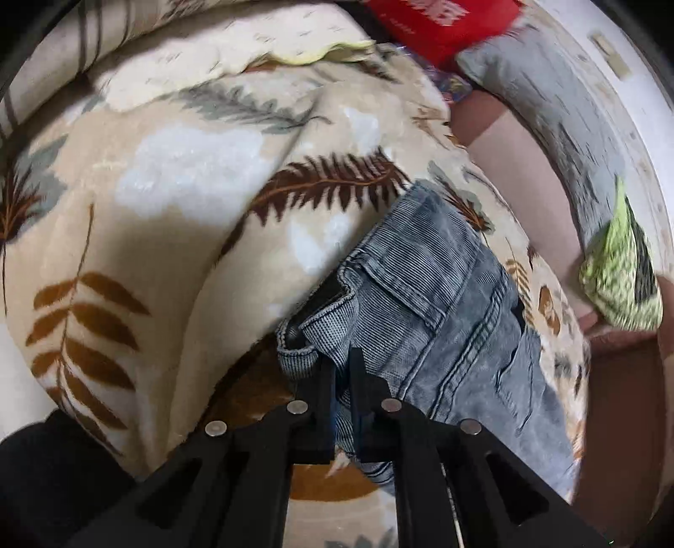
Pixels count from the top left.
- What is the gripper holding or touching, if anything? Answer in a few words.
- a pair of jeans
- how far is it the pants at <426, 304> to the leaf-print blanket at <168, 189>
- Best guess: 157 mm.
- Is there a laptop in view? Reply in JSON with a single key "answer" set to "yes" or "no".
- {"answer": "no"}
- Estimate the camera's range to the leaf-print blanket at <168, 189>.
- The camera is 114 mm from the leaf-print blanket at <168, 189>.
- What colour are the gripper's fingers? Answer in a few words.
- black
